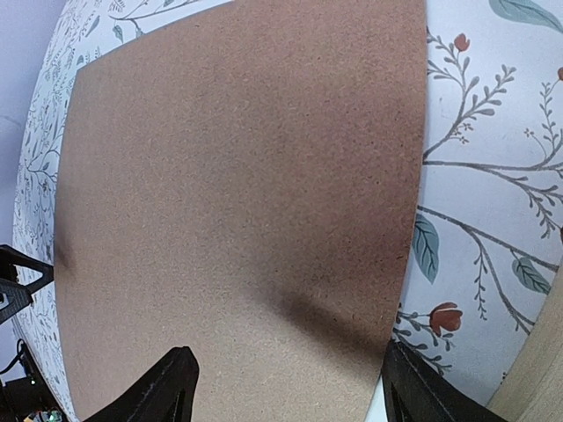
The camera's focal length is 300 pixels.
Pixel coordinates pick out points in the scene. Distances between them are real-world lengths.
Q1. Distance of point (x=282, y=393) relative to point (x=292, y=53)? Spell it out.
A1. one hundred forty-six millimetres

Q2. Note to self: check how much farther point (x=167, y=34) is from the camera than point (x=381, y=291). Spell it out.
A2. sixty-one millimetres

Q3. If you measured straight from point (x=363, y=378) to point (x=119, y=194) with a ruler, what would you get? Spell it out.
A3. one hundred seventy-three millimetres

